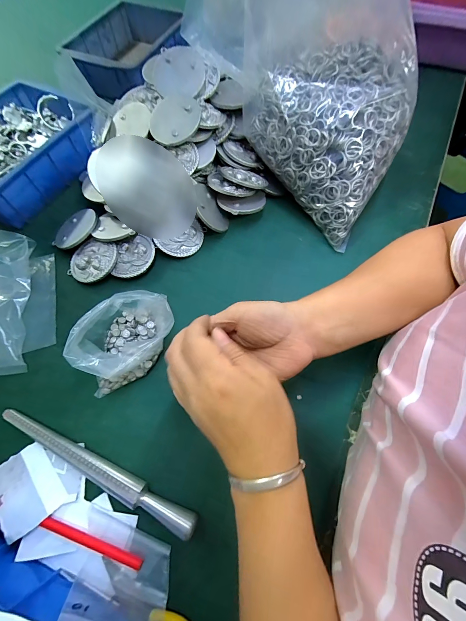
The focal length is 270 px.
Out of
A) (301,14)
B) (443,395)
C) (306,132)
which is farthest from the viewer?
(301,14)

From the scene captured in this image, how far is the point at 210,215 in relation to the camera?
387 mm

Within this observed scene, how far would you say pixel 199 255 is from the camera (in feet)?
1.312

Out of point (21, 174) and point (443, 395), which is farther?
point (21, 174)

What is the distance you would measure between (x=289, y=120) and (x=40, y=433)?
0.472 meters

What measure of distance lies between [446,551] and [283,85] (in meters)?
0.458

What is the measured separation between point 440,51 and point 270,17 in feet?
1.106

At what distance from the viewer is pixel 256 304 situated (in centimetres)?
23.9

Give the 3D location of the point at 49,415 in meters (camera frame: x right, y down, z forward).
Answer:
(-0.208, 0.119, 0.303)

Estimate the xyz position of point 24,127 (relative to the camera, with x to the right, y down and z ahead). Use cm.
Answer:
(-34.3, -30.2, 44.0)

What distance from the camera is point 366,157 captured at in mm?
340

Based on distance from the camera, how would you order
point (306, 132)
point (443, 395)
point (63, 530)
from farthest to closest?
1. point (306, 132)
2. point (63, 530)
3. point (443, 395)

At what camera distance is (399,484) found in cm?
17.3

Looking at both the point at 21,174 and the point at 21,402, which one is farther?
the point at 21,174

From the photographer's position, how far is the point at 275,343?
234 mm

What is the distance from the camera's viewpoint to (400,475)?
17.5 centimetres

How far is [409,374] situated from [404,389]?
0.013 m

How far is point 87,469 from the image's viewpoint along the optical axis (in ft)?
0.873

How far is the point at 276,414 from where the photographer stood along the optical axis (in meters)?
0.179

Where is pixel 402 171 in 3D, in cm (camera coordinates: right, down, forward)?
(28.5, -23.3, 44.8)

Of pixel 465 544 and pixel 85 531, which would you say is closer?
pixel 465 544

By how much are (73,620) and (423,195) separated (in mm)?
640

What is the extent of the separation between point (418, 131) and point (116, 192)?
55.6 cm
